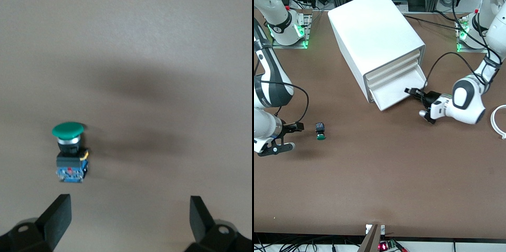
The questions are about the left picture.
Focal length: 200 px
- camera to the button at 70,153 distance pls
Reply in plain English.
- 10.3 inches.
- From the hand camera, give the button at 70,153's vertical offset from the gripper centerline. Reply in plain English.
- Jog 0.6 inches up.
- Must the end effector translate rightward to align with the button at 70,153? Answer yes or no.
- no
